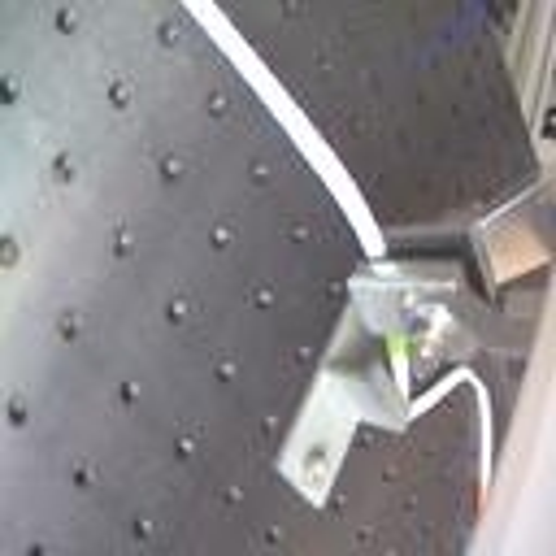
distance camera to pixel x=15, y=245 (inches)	4.6
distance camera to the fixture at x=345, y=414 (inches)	7.4
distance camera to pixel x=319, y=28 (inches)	7.1
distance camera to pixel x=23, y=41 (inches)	4.5
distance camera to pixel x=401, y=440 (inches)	8.4
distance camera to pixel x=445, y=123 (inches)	9.3
